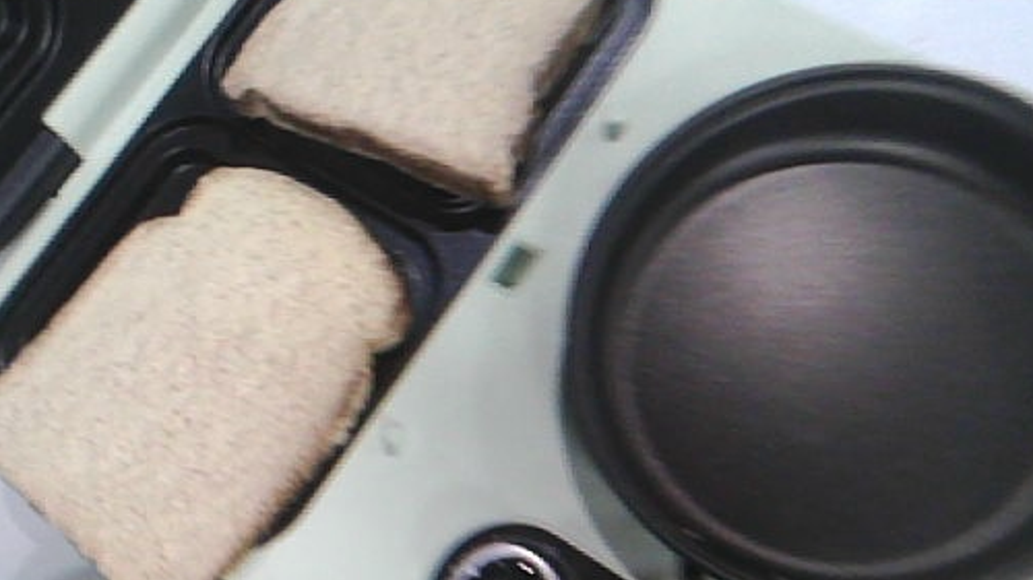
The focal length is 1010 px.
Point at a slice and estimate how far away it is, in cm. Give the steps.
Location: (201, 374)
Edges: (62, 527), (353, 217)
Size in pixels = √((353 - 62)² + (527 - 217)²) = 425 px
Real size ≈ 13.3 cm
Distance = focal length · real size / size in pixels = 1010 · 13.3 / 425 = 31.6 cm
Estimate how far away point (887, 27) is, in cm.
38.7
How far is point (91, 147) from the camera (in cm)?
36.7
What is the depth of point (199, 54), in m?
0.371
